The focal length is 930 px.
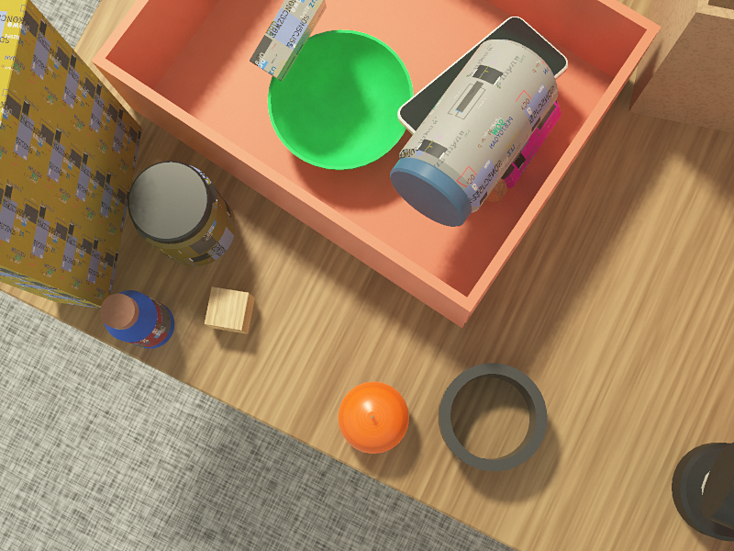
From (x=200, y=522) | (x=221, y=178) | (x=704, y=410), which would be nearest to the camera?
(x=704, y=410)

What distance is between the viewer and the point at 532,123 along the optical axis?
30.68 inches

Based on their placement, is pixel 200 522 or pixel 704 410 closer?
pixel 704 410

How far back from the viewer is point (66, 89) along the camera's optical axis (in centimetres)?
74.4

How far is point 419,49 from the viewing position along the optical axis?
0.937 metres

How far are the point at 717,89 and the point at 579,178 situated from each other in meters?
0.151

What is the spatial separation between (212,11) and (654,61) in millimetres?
440

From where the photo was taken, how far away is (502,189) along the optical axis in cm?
86.2

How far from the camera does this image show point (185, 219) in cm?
80.6

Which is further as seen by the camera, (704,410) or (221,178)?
(221,178)

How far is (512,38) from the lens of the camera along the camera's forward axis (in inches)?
34.13

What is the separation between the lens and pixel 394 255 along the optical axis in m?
0.784

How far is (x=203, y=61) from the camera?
3.103ft

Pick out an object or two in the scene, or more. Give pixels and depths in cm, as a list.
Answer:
- bottle (137, 319): 81.1 cm
- jar (181, 213): 80.7 cm
- cube (229, 310): 86.8 cm

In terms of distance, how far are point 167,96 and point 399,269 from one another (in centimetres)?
32.0

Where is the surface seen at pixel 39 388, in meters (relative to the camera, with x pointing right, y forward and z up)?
(-0.531, 1.514, -0.184)

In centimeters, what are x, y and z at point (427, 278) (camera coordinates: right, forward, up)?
(5.0, 78.0, -0.3)

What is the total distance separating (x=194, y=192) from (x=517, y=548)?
1.427 ft
